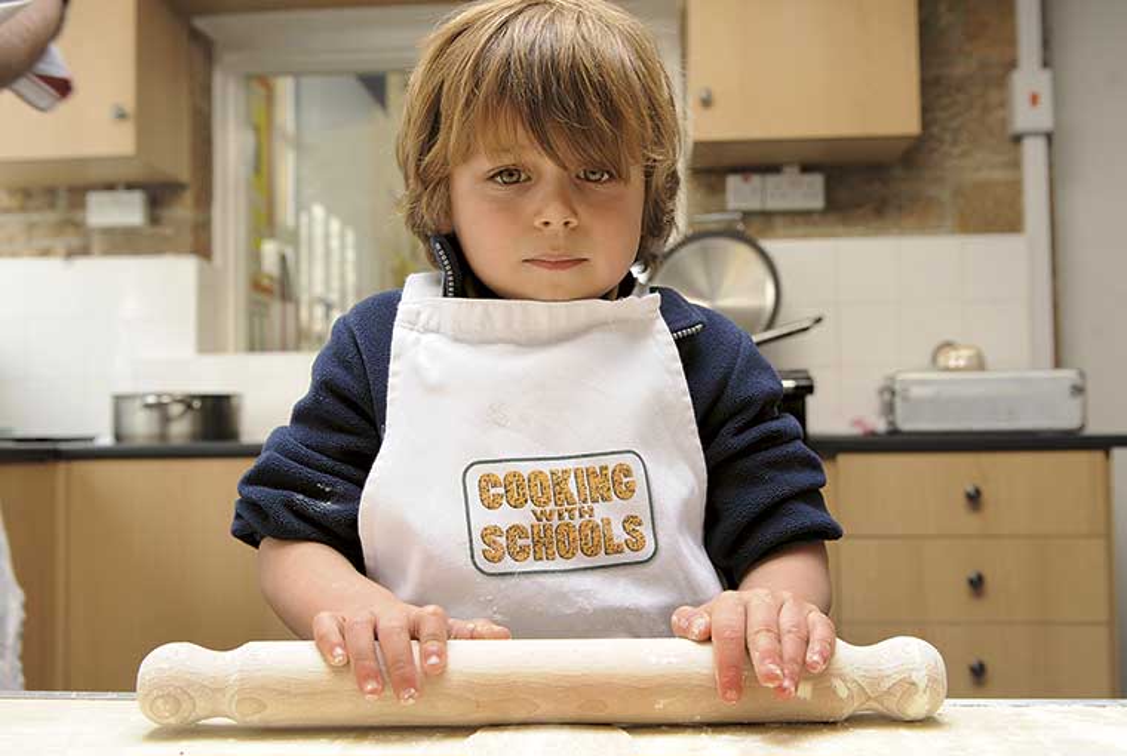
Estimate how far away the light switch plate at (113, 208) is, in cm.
301.2
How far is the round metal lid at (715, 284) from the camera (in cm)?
272.9
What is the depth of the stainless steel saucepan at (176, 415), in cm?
255.7
